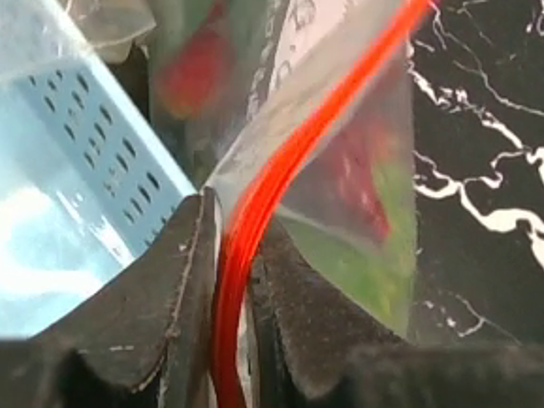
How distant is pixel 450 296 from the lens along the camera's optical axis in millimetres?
366

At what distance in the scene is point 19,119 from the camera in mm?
323

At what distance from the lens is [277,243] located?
0.380ft

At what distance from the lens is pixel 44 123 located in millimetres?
324

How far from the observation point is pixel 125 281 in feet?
0.325

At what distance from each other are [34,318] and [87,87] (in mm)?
103

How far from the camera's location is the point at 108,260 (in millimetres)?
319

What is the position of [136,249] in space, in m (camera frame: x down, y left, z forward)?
(0.019, 0.058, 0.317)

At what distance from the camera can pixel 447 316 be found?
0.363 metres

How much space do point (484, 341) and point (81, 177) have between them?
0.673 ft

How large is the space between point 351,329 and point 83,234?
0.251m

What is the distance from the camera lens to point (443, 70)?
0.403 metres

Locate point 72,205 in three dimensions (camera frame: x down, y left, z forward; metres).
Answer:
(0.001, 0.087, 0.320)

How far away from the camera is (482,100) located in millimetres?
406

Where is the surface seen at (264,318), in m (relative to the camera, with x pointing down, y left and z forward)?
(0.013, 0.001, 0.090)

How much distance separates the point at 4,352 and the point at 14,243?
291mm
